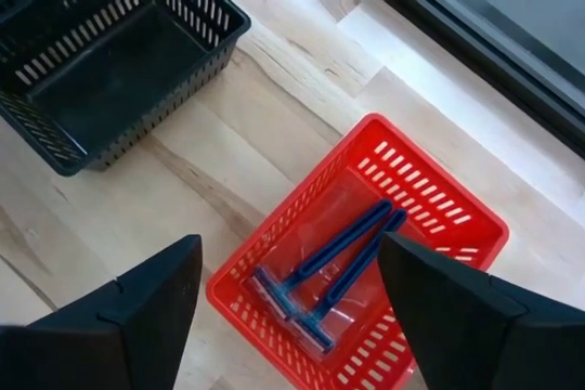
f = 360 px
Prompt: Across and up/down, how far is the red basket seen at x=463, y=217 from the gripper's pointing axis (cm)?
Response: 11.6cm right, then 3.7cm down

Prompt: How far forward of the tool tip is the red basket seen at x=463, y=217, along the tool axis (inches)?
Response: 4.3in

